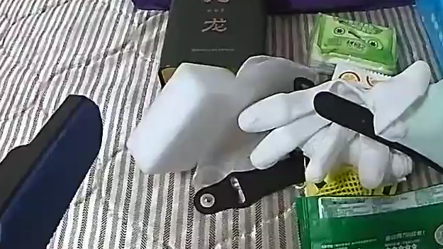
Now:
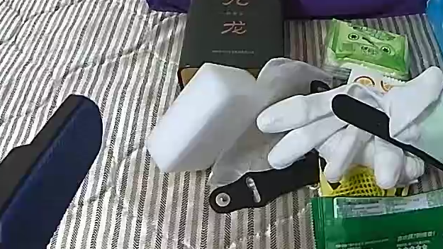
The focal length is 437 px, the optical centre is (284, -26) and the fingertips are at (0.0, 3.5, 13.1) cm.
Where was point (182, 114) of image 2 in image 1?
[162, 115]
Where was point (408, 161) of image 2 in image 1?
[395, 159]
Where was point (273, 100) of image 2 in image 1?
[254, 99]
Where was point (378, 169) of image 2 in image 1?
[363, 167]
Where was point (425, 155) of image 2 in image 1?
[413, 152]
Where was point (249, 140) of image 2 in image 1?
[231, 139]
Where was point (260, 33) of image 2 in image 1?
[241, 30]
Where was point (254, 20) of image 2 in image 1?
[235, 17]
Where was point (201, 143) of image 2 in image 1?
[182, 144]
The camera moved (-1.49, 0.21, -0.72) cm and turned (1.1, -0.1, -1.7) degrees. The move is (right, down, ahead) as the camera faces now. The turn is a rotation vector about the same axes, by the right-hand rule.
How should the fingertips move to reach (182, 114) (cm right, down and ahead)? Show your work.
Match in image 1: (162, 115)
Lens distortion: too large to triangulate
Depth ≈ 26.5 cm
Right of the camera ≈ -6.6 cm
Down from the camera ≈ 9.0 cm
Offset = (right, down, depth) − fingertips = (-6.6, 9.0, 26.5) − (0.0, 3.5, 13.1) = (-6.6, 5.5, 13.4) cm
Is that point where the fingertips would close? no
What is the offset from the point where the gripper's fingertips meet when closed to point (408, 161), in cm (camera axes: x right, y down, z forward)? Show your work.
Match in image 1: (395, 159)
Lens distortion: too large to triangulate
Depth ≈ 27.3 cm
Right of the camera ≈ 8.5 cm
Down from the camera ≈ 12.8 cm
Offset = (right, down, depth) − fingertips = (8.5, 12.8, 27.3) − (0.0, 3.5, 13.1) = (8.5, 9.3, 14.2) cm
Is that point where the fingertips would close? no
